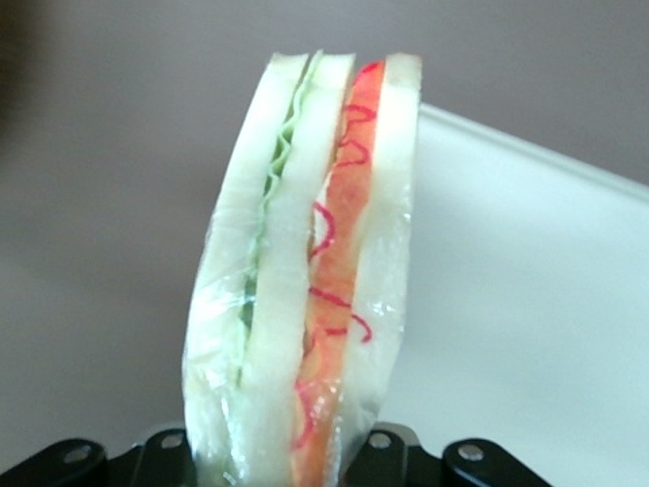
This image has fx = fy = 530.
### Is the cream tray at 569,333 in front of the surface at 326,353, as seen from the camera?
no

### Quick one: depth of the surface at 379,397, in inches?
4.6 in, roughly.

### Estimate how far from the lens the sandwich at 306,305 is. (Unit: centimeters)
About 12.0 cm.

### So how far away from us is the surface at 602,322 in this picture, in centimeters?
Close to 32.4 cm.

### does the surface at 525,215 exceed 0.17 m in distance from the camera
yes

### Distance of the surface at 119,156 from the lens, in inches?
Depth: 12.4 in.

